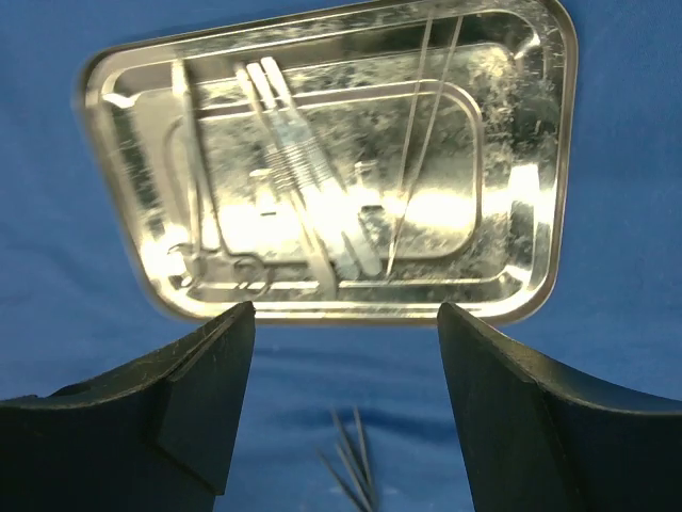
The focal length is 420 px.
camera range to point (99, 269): 0.28 meters
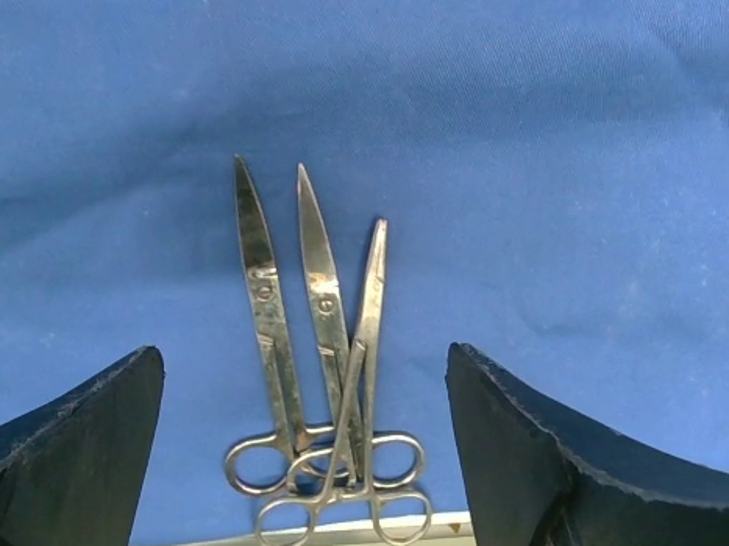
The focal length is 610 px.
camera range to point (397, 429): 0.23 meters
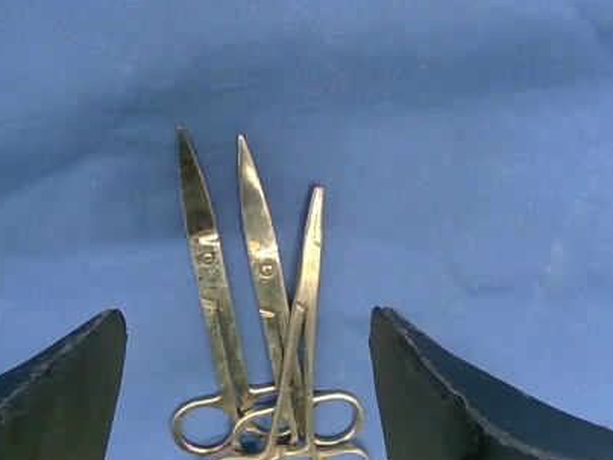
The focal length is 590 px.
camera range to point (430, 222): 0.21 meters
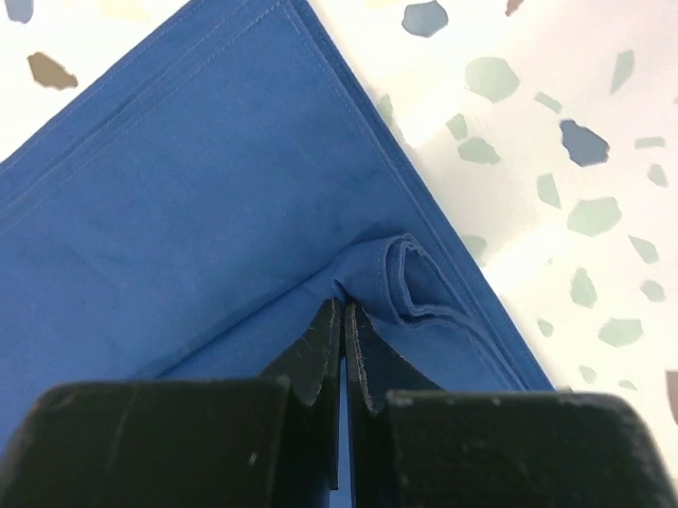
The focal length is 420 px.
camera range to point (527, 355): 0.17 meters
